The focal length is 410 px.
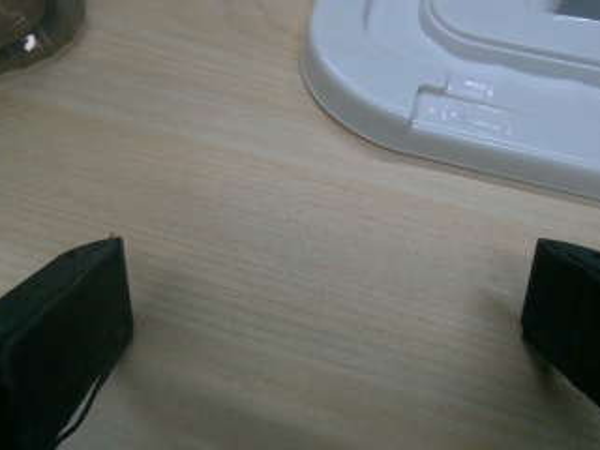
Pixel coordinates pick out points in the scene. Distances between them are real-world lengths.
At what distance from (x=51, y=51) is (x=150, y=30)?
3.4cm

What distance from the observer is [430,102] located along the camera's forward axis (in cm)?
11.4

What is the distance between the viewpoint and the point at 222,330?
0.313 ft

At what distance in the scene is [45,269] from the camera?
0.07m

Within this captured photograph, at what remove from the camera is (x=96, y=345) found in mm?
68

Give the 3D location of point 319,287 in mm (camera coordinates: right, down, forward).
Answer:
(5, 15, 101)

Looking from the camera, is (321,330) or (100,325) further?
(321,330)

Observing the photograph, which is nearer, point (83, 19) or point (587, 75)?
point (587, 75)

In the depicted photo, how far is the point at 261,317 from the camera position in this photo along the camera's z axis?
97 millimetres

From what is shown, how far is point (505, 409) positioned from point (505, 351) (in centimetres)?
1.3

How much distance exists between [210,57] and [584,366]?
131 millimetres

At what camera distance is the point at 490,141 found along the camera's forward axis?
4.35 inches

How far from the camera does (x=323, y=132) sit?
0.12 metres

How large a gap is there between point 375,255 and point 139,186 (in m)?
0.07

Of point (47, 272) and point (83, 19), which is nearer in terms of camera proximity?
point (47, 272)

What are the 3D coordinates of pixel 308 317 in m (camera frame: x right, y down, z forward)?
(0.002, 0.022, 0.097)

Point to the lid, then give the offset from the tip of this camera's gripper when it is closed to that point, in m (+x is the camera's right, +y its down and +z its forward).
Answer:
(501,85), offset (0.054, -0.048, 0.009)

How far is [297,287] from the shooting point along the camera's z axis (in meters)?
0.10
